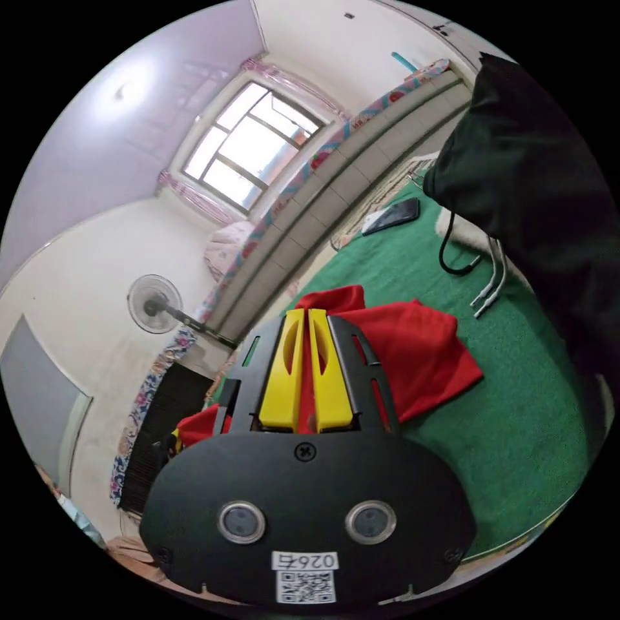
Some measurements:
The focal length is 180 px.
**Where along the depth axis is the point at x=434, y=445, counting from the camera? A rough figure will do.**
I'd estimate 5 in.

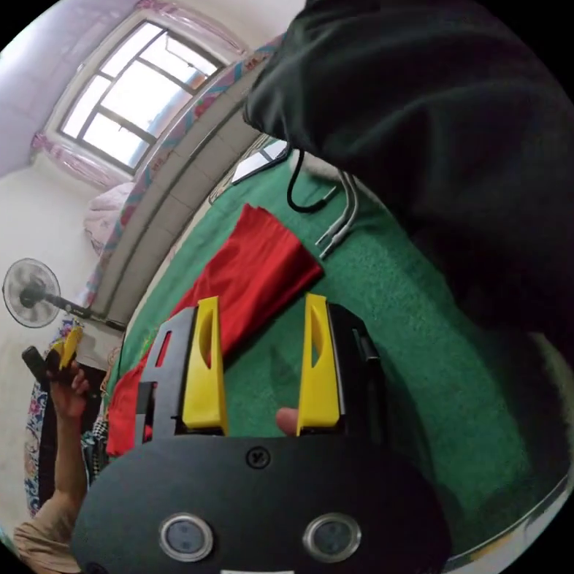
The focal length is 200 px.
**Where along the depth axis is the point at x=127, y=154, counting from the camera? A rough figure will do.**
I'd estimate 88 in.

